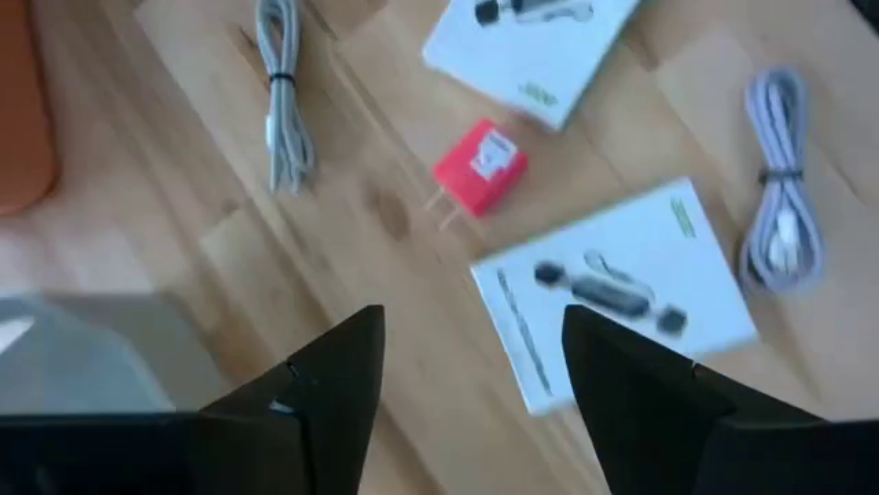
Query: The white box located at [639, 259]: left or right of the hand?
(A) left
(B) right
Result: (B) right
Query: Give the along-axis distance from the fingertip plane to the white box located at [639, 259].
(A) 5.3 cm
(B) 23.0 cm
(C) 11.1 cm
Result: (C) 11.1 cm
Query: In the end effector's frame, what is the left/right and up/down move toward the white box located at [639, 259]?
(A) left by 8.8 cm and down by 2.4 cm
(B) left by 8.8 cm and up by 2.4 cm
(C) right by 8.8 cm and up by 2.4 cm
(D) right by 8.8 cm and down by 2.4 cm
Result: (D) right by 8.8 cm and down by 2.4 cm
